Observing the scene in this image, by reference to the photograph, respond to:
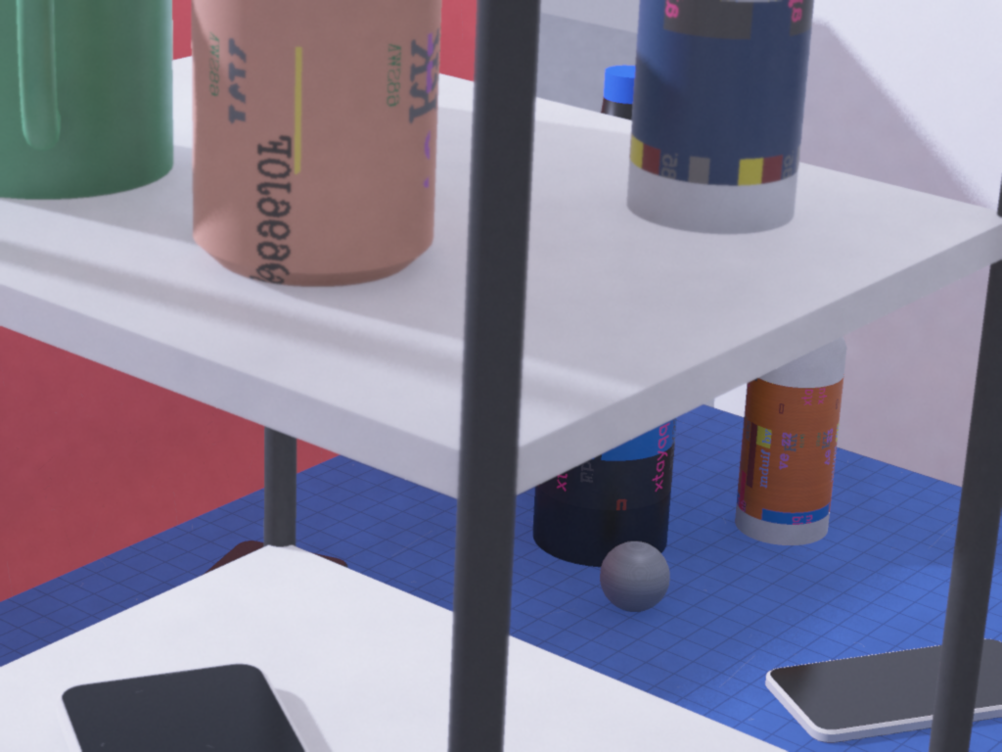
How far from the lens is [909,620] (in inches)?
56.05

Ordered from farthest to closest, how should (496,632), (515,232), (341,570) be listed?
(341,570) > (496,632) > (515,232)

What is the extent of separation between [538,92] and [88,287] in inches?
221.74

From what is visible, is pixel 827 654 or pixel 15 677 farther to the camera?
pixel 827 654

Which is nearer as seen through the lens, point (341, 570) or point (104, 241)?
point (104, 241)

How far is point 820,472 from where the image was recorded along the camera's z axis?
1.502 meters

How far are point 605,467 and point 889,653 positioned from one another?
0.212 meters

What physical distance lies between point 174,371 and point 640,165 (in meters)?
0.176

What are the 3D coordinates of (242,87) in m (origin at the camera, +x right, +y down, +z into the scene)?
(-0.068, -0.075, 0.606)

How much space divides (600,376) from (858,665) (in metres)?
0.813

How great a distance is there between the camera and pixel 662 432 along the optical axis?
1.456 m

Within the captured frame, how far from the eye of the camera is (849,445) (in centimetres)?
196.7

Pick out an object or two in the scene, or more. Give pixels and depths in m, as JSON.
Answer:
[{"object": "ball", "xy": [634, 577], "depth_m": 1.394}]

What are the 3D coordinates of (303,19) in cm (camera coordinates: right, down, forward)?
(-5.1, -9.1, 59.4)

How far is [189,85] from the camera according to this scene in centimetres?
81.8

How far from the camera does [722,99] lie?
2.200 ft

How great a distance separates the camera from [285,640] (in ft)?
2.923

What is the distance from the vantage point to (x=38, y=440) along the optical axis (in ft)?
4.821
